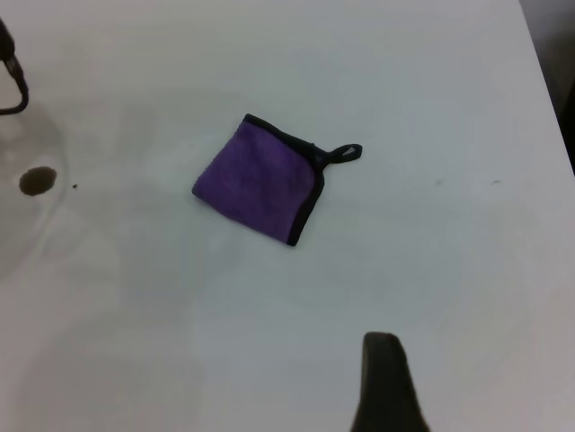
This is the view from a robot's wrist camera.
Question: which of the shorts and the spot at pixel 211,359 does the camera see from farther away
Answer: No shorts in view, so I can't say.

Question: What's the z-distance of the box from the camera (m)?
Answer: I'd need a view that shows the box, and this one doesn't.

Question: Locate the rag and estimate the distance from the camera (m).
Answer: 256,185, 0.548 metres

